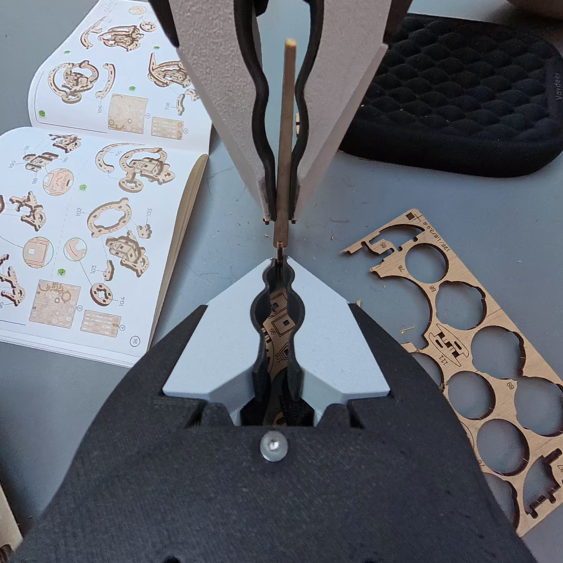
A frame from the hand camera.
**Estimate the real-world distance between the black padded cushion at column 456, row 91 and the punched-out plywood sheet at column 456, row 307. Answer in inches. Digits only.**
6.0

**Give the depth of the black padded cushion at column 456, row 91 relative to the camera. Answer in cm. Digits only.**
16.7

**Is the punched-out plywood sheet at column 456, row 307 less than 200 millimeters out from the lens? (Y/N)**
Y.

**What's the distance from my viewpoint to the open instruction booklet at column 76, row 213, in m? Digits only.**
0.151

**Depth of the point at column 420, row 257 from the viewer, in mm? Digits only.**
155

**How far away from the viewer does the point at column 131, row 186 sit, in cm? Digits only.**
15.3

